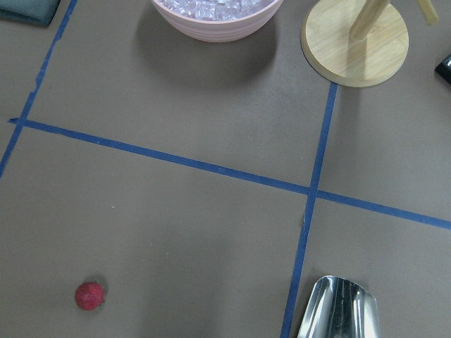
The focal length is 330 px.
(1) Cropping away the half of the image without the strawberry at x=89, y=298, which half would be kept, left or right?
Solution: left
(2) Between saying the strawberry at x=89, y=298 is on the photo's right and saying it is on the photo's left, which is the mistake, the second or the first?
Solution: the first
